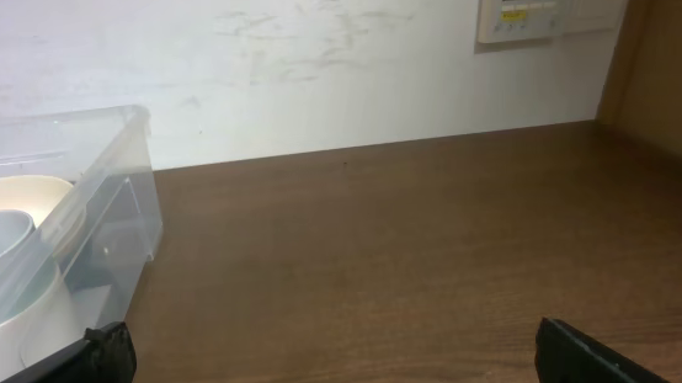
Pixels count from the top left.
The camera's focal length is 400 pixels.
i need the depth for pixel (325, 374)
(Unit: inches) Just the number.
10.9
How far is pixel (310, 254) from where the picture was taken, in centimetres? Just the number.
39.8
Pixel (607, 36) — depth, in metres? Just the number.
0.617
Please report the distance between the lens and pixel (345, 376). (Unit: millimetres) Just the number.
276
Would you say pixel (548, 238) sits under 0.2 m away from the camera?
no
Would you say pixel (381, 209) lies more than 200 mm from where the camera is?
yes
